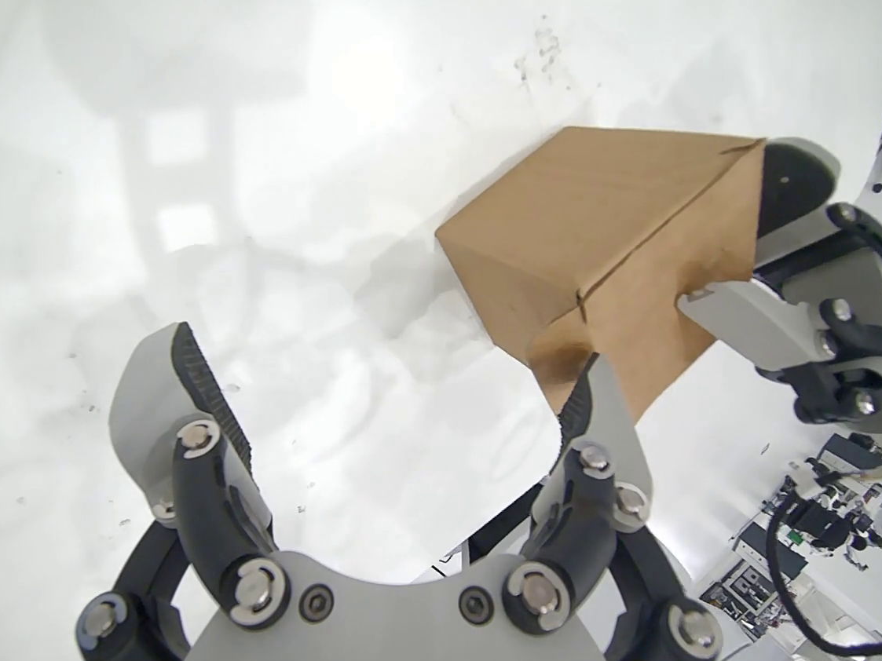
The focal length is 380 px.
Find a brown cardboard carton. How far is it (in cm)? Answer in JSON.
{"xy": [573, 256], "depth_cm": 11.3}
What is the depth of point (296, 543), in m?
0.22
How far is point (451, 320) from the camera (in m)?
0.19
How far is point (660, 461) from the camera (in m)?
2.49
